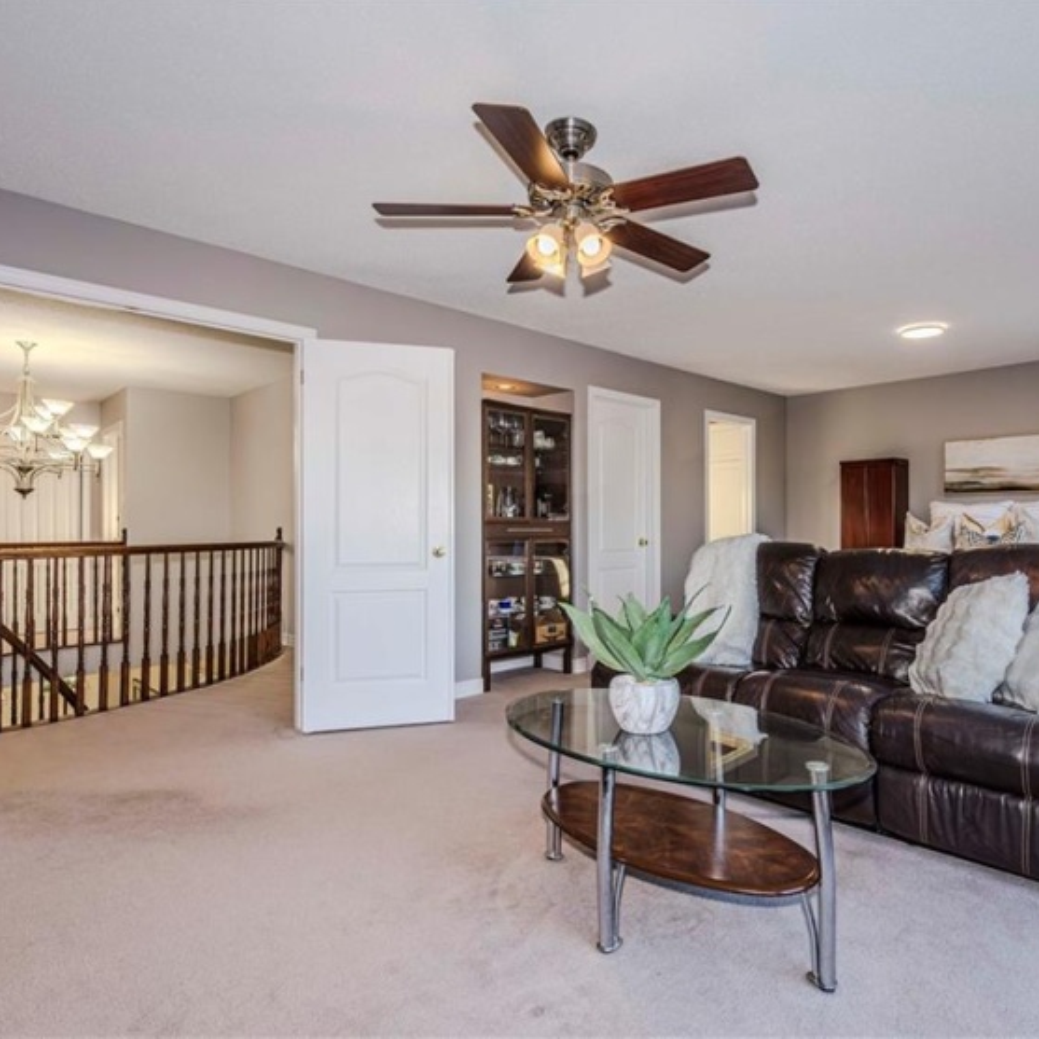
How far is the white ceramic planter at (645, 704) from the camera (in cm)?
214.6
